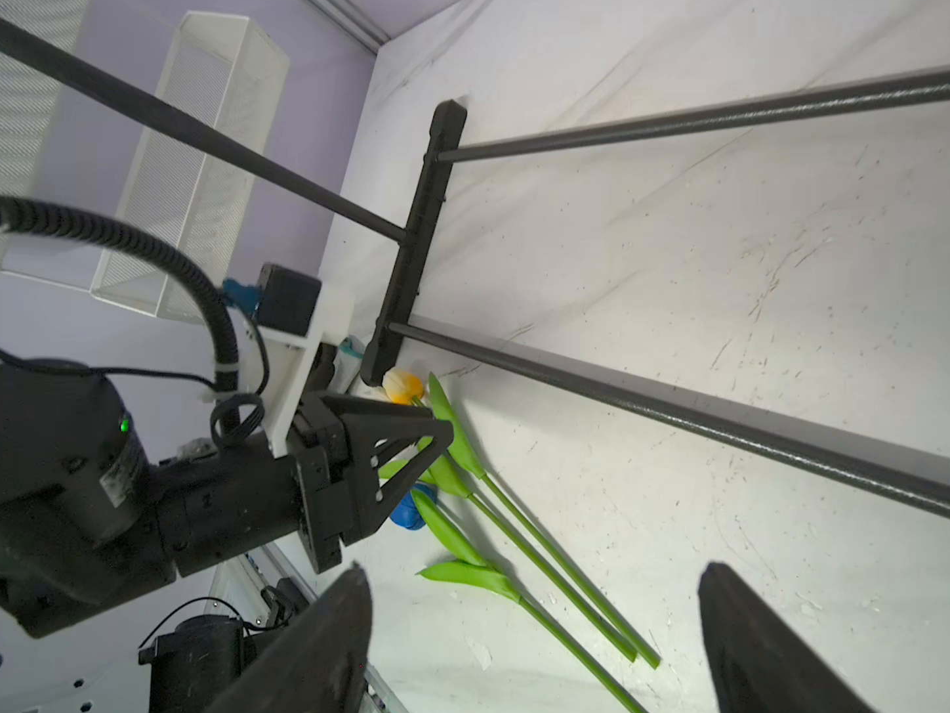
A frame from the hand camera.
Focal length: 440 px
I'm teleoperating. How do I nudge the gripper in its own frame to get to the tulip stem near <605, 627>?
Right 4.7 cm; down 19.3 cm; forward 11.4 cm
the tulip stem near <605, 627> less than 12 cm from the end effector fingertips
No
